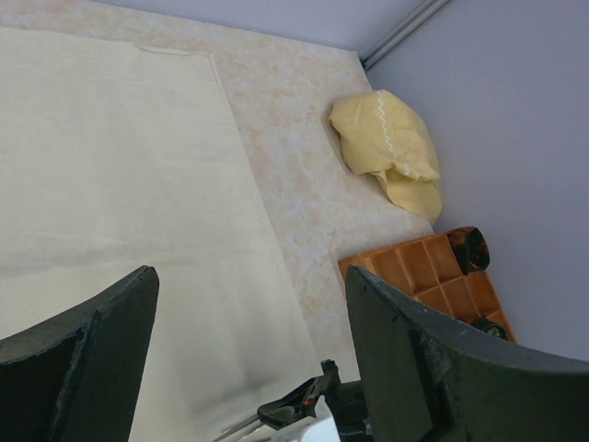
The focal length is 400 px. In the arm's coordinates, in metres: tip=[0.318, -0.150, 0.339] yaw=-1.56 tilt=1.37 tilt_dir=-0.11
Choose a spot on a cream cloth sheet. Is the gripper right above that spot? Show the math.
Cream cloth sheet: at (52, 172)
Going straight down, the gripper lands at: (85, 364)
Gap right in the image ≈ -0.072 m
Gap up in the image ≈ 0.198 m
Image right, in the arm's axes = (cos(yaw), sin(yaw)) = (cos(-1.56), sin(-1.56)) = (0.011, -1.000)
Image up, in the arm's axes = (-sin(yaw), cos(yaw)) = (1.000, 0.011)
Move = gap right × image right + gap up × image up = -0.072 × (0.011, -1.000) + 0.198 × (1.000, 0.011) = (0.197, 0.074) m
Goal = tip + move = (0.318, -0.150) + (0.197, 0.074) = (0.515, -0.076) m
Distance to move = √(0.197² + 0.074²) = 0.210 m
Lined up (within 0.02 m)? 0.210 ≥ 0.02, so no
